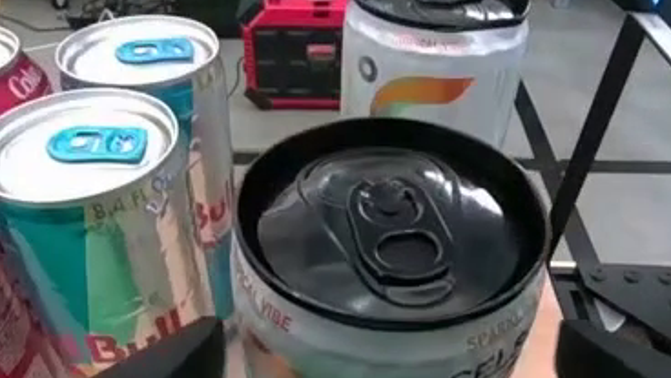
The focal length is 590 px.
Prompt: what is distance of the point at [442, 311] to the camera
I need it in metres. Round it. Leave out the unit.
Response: 0.08

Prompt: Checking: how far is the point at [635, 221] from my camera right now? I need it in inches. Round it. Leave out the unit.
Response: 62

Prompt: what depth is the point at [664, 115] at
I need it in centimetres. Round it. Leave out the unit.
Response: 203

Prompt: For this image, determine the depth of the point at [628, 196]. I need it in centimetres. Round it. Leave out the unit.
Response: 167

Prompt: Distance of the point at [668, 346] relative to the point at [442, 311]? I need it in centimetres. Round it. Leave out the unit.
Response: 28

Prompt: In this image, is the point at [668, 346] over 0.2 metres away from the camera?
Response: yes

